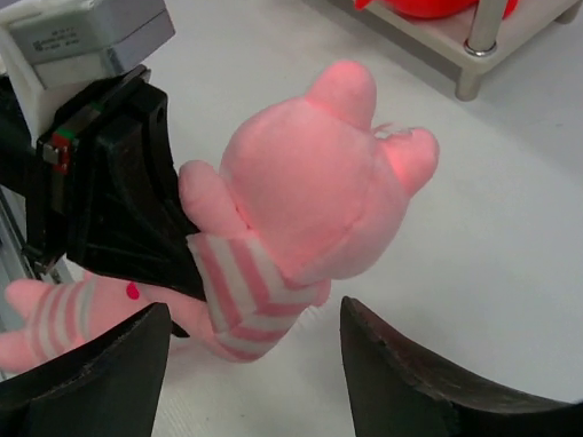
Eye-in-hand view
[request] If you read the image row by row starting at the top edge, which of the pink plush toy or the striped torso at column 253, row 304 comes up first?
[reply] The pink plush toy
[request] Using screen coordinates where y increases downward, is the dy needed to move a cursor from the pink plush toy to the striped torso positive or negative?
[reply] Positive
